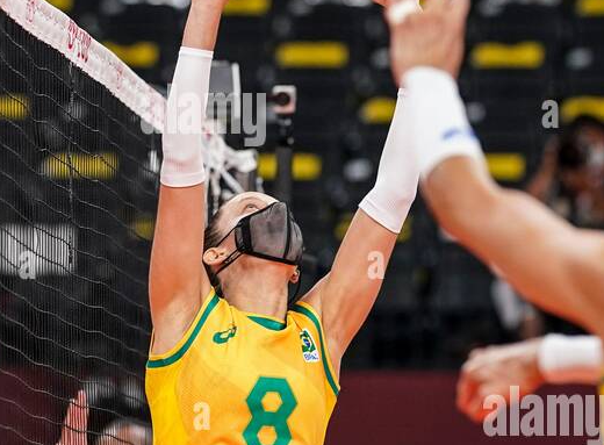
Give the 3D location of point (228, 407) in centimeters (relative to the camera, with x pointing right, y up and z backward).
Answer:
(-20, -51, -545)

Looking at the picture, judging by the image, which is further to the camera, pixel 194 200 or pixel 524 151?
pixel 524 151

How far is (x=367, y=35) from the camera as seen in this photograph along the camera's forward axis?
1417 cm

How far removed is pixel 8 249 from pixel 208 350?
5.71 m

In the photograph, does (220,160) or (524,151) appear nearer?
(220,160)

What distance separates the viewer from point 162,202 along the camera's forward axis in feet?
17.9

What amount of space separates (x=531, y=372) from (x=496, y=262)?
307 mm

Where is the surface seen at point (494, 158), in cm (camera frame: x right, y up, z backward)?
(127, 42, -1314)

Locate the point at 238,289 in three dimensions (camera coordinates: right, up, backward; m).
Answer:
(-0.19, -0.20, -5.78)

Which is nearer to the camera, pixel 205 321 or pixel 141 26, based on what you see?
pixel 205 321

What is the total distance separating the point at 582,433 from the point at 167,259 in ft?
19.9

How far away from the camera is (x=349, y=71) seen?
1360 centimetres

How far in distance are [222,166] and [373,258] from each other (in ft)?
3.98

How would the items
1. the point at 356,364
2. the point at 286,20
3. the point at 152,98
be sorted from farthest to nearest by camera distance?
the point at 286,20 → the point at 356,364 → the point at 152,98

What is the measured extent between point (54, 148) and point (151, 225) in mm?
861

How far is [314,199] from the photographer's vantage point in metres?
12.3

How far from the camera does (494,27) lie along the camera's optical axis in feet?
45.2

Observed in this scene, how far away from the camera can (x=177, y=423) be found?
18.0ft

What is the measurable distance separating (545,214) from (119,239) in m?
7.01

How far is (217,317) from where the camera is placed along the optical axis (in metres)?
5.61

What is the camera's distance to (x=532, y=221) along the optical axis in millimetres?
3546

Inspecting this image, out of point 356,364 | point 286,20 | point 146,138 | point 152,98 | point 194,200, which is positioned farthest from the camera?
point 286,20

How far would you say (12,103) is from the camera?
1232 cm
